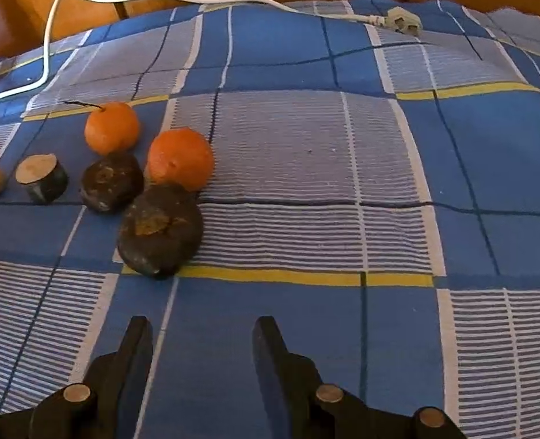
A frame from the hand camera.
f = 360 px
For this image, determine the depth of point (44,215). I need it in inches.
8.0 in.

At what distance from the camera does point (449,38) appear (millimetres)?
302 mm.

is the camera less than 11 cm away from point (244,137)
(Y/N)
N.

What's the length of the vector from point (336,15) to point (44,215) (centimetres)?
32.9 cm.

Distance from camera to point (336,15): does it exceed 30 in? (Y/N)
N.

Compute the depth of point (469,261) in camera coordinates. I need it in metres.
0.162 m.

